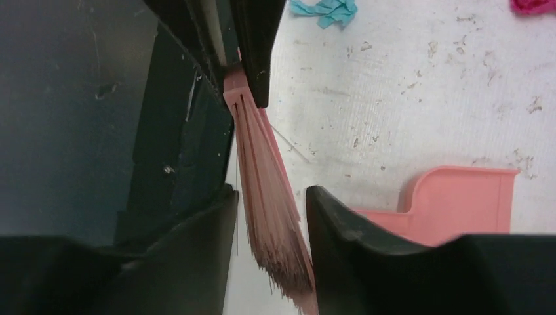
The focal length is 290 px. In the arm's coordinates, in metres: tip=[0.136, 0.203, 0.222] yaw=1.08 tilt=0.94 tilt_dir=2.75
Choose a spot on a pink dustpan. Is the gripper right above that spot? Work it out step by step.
Pink dustpan: pixel (458, 197)
Spot straight below the gripper: (295, 182)
Offset right in the image ≈ 0.194 m
Offset up in the image ≈ -0.017 m
Image right, in the arm's axes = (cos(yaw), sin(yaw)) = (cos(1.08), sin(1.08)) = (0.471, 0.882)
Image up, in the arm's axes = (-sin(yaw), cos(yaw)) = (-0.882, 0.471)
Move = offset right × image right + offset up × image up = 0.194 × (0.471, 0.882) + (-0.017) × (-0.882, 0.471) = (0.106, 0.163) m
Goal = tip + move = (0.136, 0.203) + (0.106, 0.163) = (0.242, 0.366) m
Distance to move = √(0.106² + 0.163²) = 0.194 m
Lined up (within 0.02 m)? 0.194 ≥ 0.02, so no
